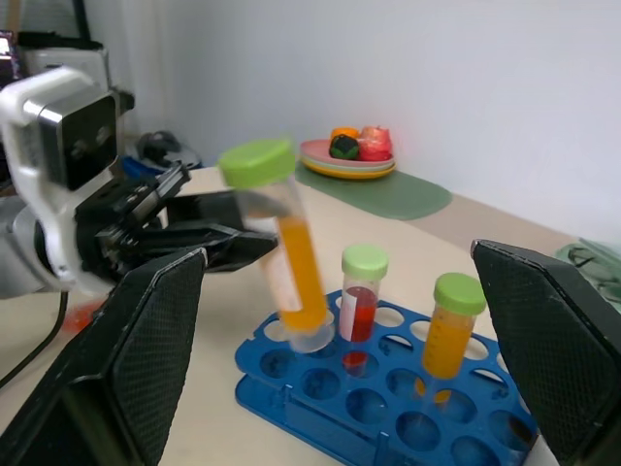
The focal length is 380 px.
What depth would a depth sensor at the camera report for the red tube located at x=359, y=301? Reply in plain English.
The red tube located at x=359, y=301 appears at a camera distance of 0.285 metres.
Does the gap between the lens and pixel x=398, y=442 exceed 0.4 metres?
nope
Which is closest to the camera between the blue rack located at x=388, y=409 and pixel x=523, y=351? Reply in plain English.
Between the blue rack located at x=388, y=409 and pixel x=523, y=351, the lens is nearest to pixel x=523, y=351.
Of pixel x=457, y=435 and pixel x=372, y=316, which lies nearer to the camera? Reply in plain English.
Checking pixel x=457, y=435 against pixel x=372, y=316, the one with less depth is pixel x=457, y=435.
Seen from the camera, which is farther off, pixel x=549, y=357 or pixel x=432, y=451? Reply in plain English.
Looking at pixel x=549, y=357 and pixel x=432, y=451, the one further back is pixel x=432, y=451.
